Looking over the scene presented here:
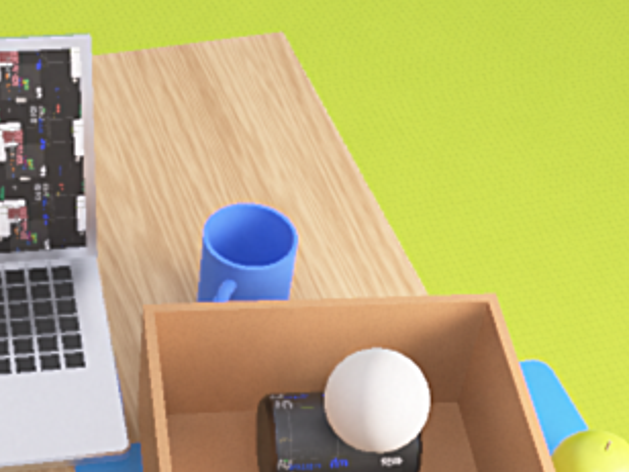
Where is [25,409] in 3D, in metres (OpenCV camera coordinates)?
(-0.217, 0.131, 1.062)

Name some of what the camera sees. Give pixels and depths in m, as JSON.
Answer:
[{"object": "can", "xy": [321, 454], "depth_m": 1.002}]

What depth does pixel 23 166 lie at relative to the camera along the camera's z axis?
3.726 ft

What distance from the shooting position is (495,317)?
3.413ft

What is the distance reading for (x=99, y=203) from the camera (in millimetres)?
1254

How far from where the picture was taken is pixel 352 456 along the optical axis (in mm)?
1006

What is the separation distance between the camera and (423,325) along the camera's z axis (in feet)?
3.478

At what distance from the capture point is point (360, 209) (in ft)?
4.231

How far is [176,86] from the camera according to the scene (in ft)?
4.540

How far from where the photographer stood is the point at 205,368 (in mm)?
1056

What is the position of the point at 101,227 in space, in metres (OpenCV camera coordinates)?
(-0.185, -0.007, 1.232)
